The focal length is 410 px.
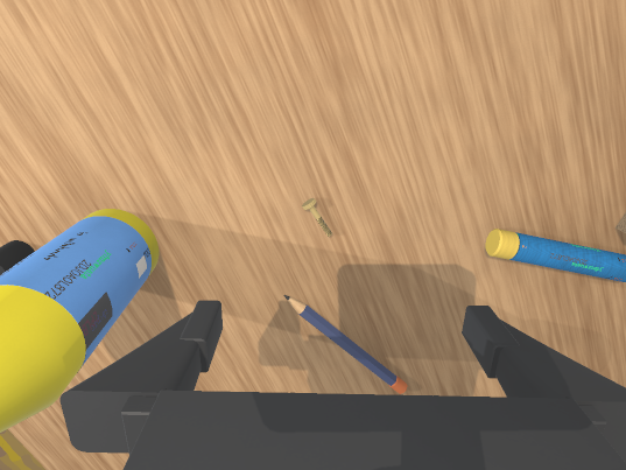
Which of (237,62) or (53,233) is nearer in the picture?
(237,62)

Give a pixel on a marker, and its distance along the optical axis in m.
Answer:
(571, 258), 0.270 m

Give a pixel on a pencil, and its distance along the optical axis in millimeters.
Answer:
(347, 345), 303 millimeters

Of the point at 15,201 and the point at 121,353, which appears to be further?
the point at 121,353

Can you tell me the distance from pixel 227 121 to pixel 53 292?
13.4cm

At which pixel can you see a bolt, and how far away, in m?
(316, 215), 0.267 m

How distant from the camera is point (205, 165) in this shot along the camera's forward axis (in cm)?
25.9

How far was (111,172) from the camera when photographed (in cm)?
26.0

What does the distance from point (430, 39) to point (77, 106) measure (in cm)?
21.3

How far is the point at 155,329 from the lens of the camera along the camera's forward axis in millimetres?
306

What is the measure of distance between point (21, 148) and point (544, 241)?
0.341m

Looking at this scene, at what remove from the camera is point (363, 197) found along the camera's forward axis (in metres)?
0.270

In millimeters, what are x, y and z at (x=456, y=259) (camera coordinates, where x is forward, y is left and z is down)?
(289, -101, 17)

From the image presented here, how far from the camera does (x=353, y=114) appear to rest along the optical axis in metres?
0.250

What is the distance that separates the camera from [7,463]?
152.9 cm

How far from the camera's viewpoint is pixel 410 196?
0.888 feet

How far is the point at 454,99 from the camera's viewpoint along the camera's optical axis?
248 millimetres

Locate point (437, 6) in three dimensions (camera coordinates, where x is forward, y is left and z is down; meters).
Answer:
(0.229, -0.070, -0.128)

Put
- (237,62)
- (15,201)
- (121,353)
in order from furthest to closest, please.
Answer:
(121,353)
(15,201)
(237,62)

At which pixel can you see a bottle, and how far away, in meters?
[32,331], 0.160 meters

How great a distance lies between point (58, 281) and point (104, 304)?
0.026 metres
